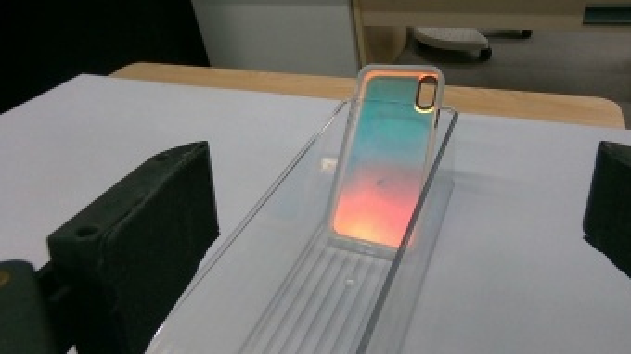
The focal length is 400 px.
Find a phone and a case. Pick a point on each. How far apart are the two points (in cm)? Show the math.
Phone: at (392, 123), depth ≈ 32.2 cm
Case: at (290, 293), depth ≈ 27.6 cm
Gap across the image ≈ 13.9 cm
Depth gap = 32.2 - 27.6 = 4.6 cm
Total distance = sqrt(gap across the image^2 + depth gap^2) = sqrt(13.9^2 + 4.6^2) = 14.6 cm
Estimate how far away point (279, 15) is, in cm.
168.1
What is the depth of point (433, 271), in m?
0.278
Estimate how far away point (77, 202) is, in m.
0.388
